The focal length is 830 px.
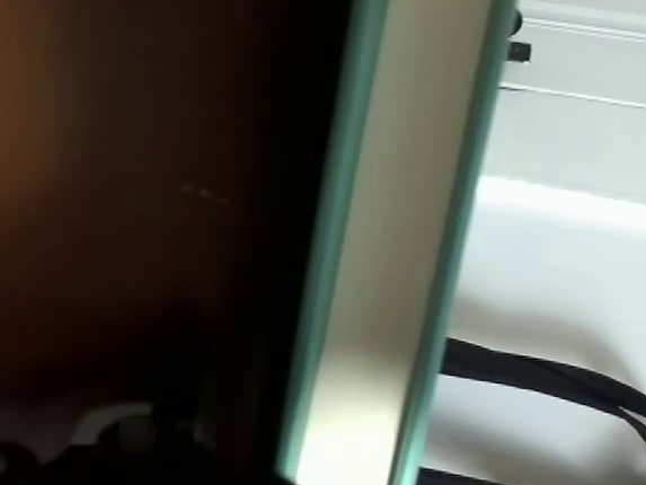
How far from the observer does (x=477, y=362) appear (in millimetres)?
753

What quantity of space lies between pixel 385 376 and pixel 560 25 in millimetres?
1000

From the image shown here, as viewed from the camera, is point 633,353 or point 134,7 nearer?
point 134,7

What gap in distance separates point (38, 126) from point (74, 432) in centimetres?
5.3

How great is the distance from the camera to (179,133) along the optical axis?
0.141m

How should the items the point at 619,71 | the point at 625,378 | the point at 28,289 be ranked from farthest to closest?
the point at 619,71
the point at 625,378
the point at 28,289

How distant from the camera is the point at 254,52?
147 millimetres

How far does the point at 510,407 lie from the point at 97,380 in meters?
0.655

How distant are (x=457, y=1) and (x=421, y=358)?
0.059 m

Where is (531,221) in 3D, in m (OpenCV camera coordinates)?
(0.219, -0.022, 0.888)

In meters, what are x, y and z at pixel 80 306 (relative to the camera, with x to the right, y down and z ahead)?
(-0.041, 0.011, 0.137)

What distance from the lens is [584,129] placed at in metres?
0.947

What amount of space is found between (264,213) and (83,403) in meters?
0.047

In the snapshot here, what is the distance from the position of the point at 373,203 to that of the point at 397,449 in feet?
0.148

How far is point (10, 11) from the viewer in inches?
4.64

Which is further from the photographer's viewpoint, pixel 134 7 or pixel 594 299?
pixel 594 299

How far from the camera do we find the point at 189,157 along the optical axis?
14.4 cm

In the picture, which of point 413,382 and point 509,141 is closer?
point 413,382

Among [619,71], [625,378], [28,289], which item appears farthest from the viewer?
[619,71]

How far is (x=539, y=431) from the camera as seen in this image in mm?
737

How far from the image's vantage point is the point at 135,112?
13.5cm

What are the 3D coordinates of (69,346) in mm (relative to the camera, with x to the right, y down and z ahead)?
(-43, 18, 137)

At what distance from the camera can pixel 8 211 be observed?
4.92 inches
